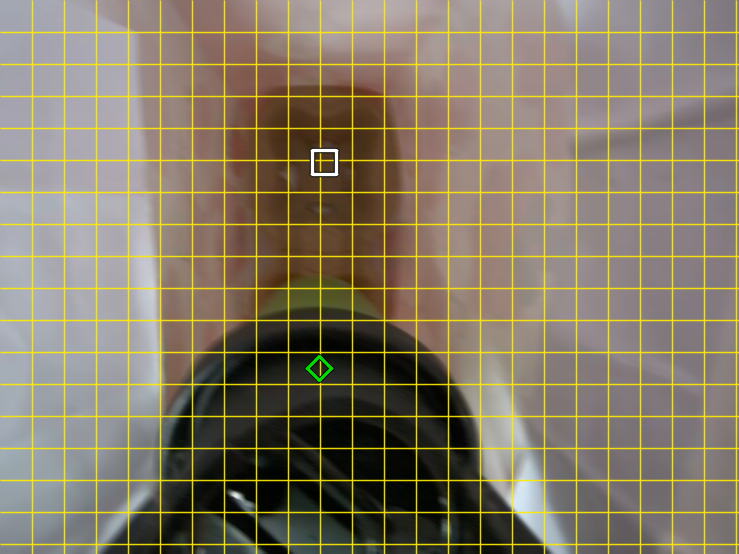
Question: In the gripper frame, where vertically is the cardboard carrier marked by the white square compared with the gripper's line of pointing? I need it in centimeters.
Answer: Offset is 3.6 cm up.

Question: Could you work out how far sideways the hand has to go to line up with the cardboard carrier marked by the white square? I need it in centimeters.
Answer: My estimate is 0.5 cm right.

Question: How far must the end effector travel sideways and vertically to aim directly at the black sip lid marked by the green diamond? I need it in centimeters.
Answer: 0.0 cm right and 3.4 cm up.

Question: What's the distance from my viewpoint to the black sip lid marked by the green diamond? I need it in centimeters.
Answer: Depth: 8.0 cm.

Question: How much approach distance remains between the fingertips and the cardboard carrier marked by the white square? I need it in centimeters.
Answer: About 23.1 cm, forward only.

